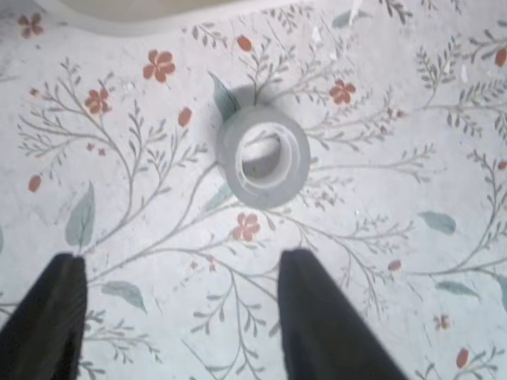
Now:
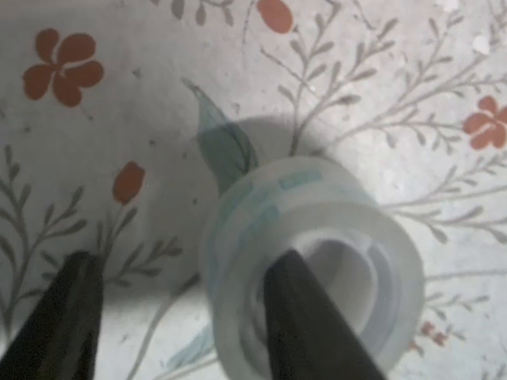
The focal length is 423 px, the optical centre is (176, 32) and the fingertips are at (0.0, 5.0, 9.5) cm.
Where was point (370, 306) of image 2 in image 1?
[288, 167]
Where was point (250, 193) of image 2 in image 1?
[237, 118]
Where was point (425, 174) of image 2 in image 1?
[315, 115]
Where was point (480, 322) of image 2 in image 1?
[351, 193]
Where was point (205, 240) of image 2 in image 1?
[218, 143]
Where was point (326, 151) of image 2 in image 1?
[270, 103]
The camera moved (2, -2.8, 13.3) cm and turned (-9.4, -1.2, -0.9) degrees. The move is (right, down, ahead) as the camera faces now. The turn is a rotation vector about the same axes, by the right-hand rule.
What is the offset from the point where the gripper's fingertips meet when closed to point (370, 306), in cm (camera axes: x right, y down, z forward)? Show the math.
In image 1: (288, 167)
Lens distortion: small
Without the rotation = (288, 167) rotated by (9.4, 1.2, 0.9) degrees = (292, 96)
Disparity in y = 96 - 306 = -210 px
Pixels from centre = 96 - 32 = 64 px
Depth = (focal length × move down - pixels from centre × move ahead) / disparity = (423 × (-2.8) - 64 × 13.3) / (-210) = (-1184.4 - 851.2) / (-210) = -2035.6 / (-210) = 9.7 cm
Right of the camera ≈ 4.5 cm
Down from the camera ≈ 5.9 cm
From the fingertips = (right, down, depth) - fingertips = (4.5, 5.9, 9.7) - (0.0, 5.0, 9.5) = (4.5, 0.9, 0.2) cm
Between the fingers? maybe
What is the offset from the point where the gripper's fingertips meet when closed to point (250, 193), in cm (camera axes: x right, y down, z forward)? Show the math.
In image 1: (237, 118)
Lens distortion: small
Without the rotation = (237, 118) rotated by (9.4, 1.2, 0.9) degrees = (244, 49)
Disparity in y = 49 - 193 = -144 px
Pixels from centre = 49 - 32 = 17 px
Depth = (focal length × move down - pixels from centre × move ahead) / disparity = (423 × (-2.8) - 17 × 13.3) / (-144) = (-1184.4 - 226.1) / (-144) = -1410.5 / (-144) = 9.8 cm
Right of the camera ≈ 1.7 cm
Down from the camera ≈ 3.5 cm
From the fingertips = (right, down, depth) - fingertips = (1.7, 3.5, 9.8) - (0.0, 5.0, 9.5) = (1.7, -1.5, 0.3) cm
Between the fingers? maybe
